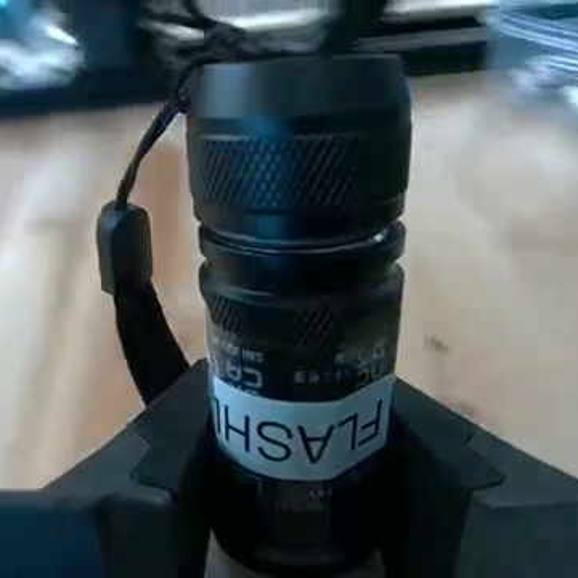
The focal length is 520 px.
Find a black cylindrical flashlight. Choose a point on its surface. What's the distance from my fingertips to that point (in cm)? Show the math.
Where the fingertips would meet: at (281, 383), depth ≈ 11.0 cm
Black cylindrical flashlight: at (299, 119), depth ≈ 5.8 cm
Forward = object depth - fingertip depth = 5.8 - 11.0 = -5.2 cm
Right of the fingertips ≈ -0.3 cm
Down from the fingertips ≈ -3.9 cm
Total distance = sqrt(forward^2 + right^2 + down^2) = sqrt((-5.2)^2 + (-0.3)^2 + (-3.9)^2) = 6.5 cm
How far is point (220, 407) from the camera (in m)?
0.075
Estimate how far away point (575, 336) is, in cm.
17.6
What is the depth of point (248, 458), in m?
0.074
